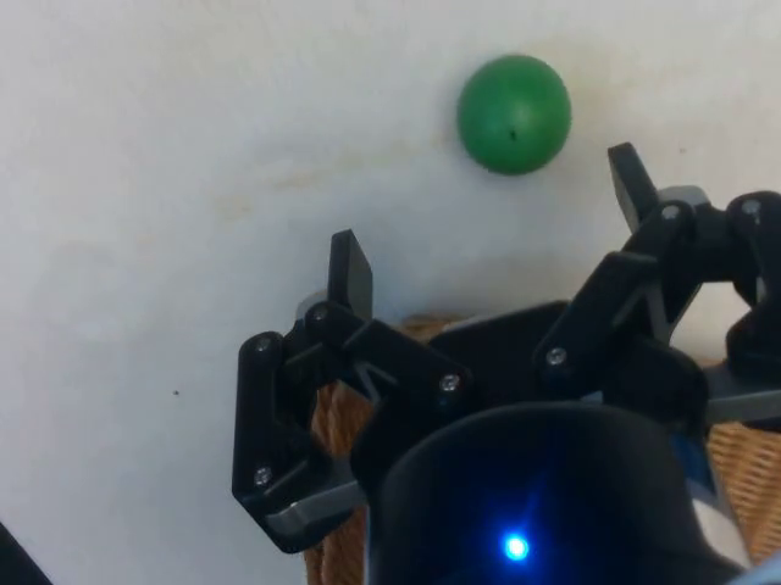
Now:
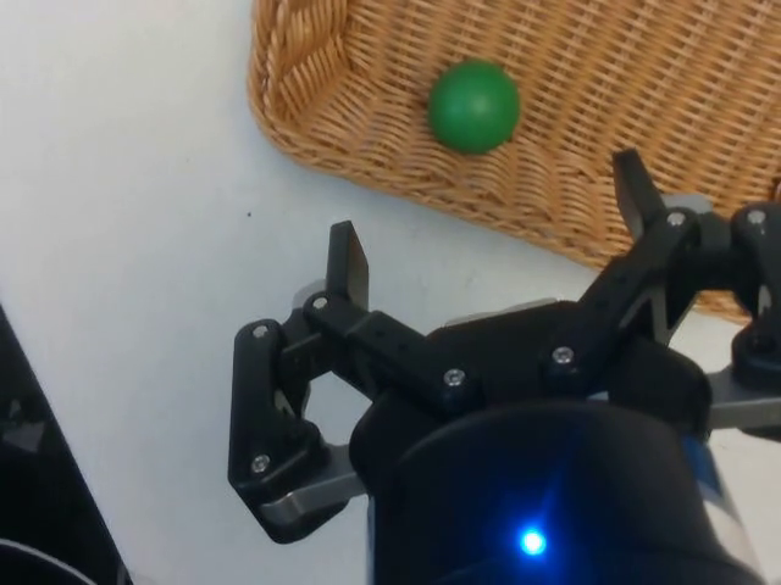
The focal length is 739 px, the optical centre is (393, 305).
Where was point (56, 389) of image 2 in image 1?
out of view
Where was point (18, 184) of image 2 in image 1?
out of view
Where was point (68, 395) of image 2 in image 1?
out of view
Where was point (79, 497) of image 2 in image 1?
out of view
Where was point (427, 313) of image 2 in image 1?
out of view
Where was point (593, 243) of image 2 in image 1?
out of view
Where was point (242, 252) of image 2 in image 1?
out of view
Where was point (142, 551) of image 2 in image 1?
out of view
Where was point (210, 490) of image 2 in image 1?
out of view
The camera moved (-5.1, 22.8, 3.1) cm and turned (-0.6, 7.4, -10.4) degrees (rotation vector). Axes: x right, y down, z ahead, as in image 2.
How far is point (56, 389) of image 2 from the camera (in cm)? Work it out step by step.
In image 1: out of view, so can't triangulate
Estimated depth: about 52.3 cm
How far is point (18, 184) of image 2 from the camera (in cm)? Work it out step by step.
In image 1: out of view, so can't triangulate
Estimated depth: about 44.6 cm
